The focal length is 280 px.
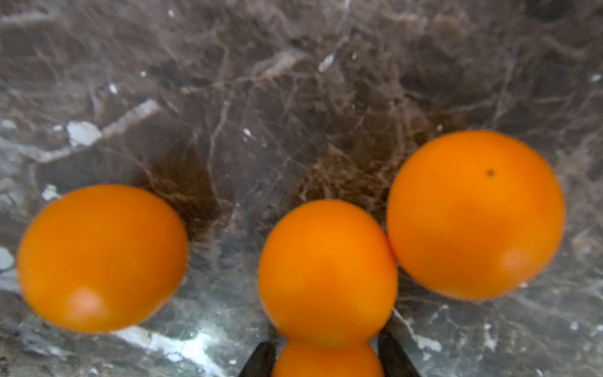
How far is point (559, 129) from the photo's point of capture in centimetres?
6.4

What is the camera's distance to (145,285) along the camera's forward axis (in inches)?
2.66

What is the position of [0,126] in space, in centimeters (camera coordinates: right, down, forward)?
(-8.3, -1.6, 8.8)

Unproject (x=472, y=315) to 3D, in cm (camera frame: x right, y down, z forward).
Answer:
(5.4, 3.7, 8.5)

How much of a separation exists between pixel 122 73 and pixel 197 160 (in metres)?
0.027

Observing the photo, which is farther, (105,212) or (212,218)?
(212,218)

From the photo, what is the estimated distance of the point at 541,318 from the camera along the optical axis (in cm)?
8.1

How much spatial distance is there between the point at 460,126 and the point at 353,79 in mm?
29

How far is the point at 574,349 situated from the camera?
3.26 inches

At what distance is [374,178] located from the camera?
0.248 feet

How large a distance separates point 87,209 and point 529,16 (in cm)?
10.4

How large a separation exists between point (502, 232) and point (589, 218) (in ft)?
0.162

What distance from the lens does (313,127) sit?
7.4cm

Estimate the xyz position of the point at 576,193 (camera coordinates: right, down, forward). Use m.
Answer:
(0.073, 0.001, 0.068)

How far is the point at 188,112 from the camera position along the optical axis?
0.256 ft

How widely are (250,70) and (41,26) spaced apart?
5.2 cm

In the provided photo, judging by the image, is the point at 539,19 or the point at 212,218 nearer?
the point at 539,19

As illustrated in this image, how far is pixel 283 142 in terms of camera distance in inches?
3.01

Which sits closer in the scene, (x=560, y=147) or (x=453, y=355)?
(x=560, y=147)

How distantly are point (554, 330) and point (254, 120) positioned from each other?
4.31 inches

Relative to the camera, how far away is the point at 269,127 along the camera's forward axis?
7.6 cm
